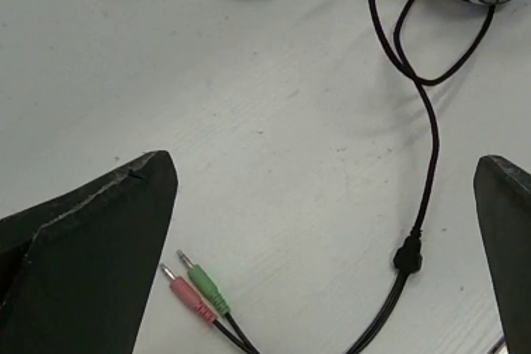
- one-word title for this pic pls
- Cable
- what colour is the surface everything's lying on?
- The surface is a pale grey-white.
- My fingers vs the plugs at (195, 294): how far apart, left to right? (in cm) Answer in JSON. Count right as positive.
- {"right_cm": -8.1}
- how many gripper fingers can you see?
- two
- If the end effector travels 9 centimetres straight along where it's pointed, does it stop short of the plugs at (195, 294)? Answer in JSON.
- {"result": false}
